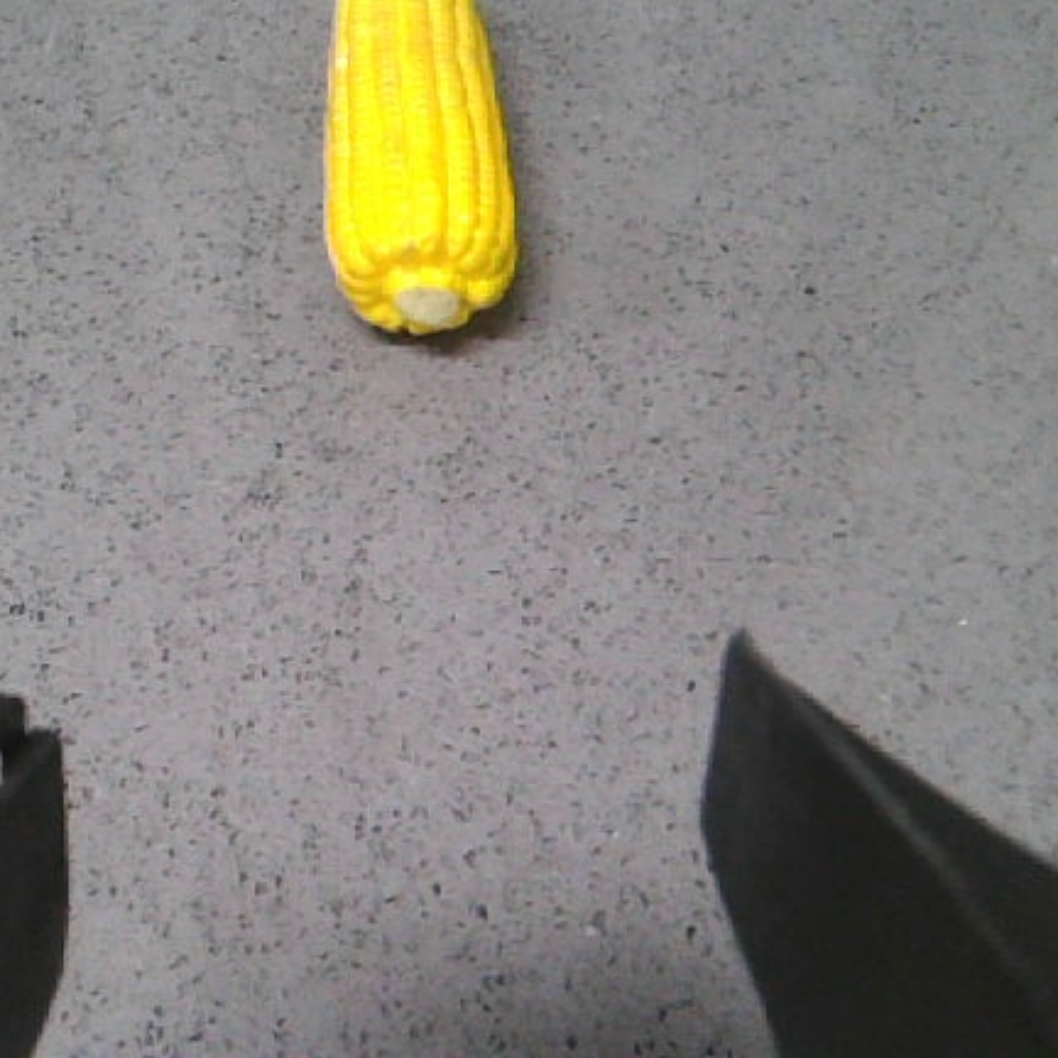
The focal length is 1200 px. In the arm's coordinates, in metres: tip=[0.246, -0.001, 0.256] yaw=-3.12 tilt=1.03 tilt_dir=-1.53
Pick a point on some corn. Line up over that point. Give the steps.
Corn: at (420, 189)
Going straight down, the gripper lands: below the picture
Offset right in the picture ≈ 0.010 m
Offset up in the picture ≈ 0.197 m
Picture right, in the arm's axes = (cos(yaw), sin(yaw)) = (cos(-3.12), sin(-3.12)) = (-1.000, -0.022)
Picture up, in the arm's axes = (-sin(yaw), cos(yaw)) = (0.022, -1.000)
Move = offset right × picture right + offset up × picture up = 0.010 × (-1.000, -0.022) + 0.197 × (0.022, -1.000) = (-0.006, -0.197) m
Target = tip + move = (0.246, -0.001) + (-0.006, -0.197) = (0.240, -0.198) m
Length of the move = √((-0.006)² + (-0.197)²) = 0.197 m
Already lined up (within 0.02 m)? 0.197 ≥ 0.02, so no
